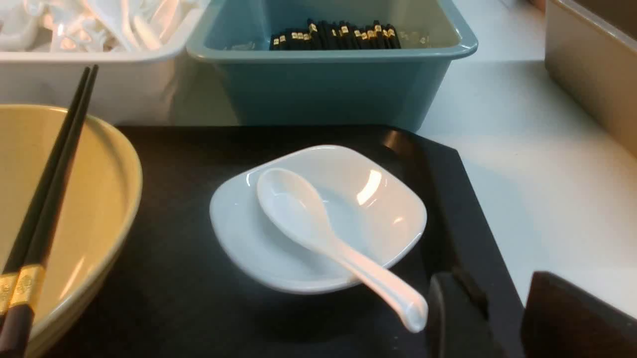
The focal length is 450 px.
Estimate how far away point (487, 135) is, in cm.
42.4
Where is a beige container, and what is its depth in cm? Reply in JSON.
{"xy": [591, 48], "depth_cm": 40.7}
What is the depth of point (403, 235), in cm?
26.3
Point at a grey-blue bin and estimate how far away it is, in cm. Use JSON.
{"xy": [350, 86], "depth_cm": 36.2}
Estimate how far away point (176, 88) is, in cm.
39.5
